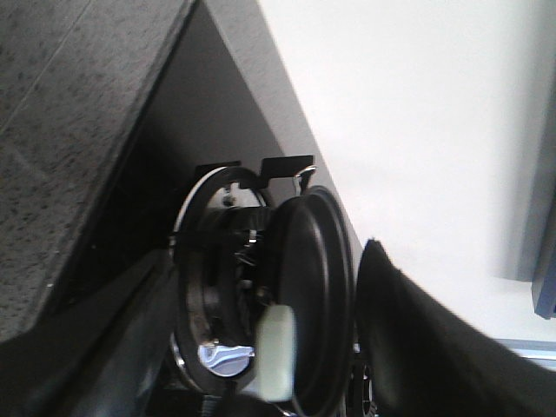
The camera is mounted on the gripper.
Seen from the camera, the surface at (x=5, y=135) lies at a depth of 19.4 cm.
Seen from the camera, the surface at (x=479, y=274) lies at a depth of 87.4 cm.
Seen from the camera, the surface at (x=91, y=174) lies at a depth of 23.6 cm.
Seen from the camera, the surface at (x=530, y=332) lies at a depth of 105.8 cm.
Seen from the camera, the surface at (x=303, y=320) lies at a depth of 31.9 cm.
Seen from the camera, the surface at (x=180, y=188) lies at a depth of 30.5 cm.
